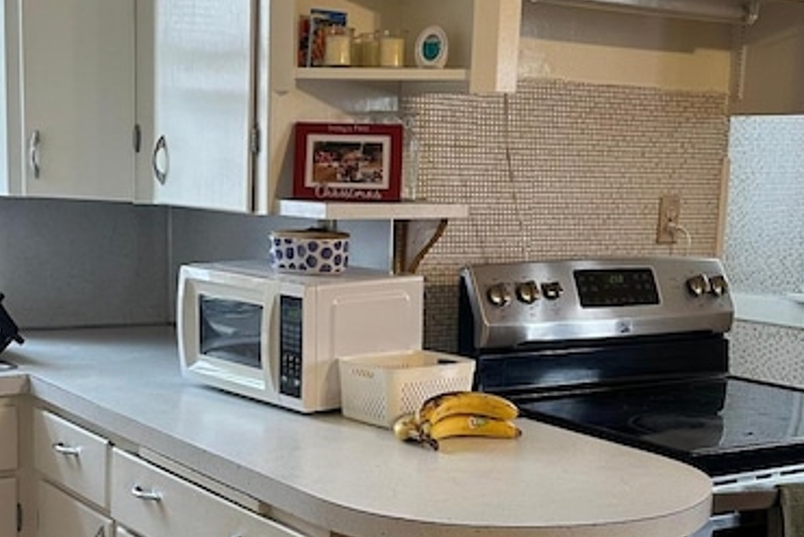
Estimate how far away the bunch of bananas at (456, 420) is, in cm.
208.8
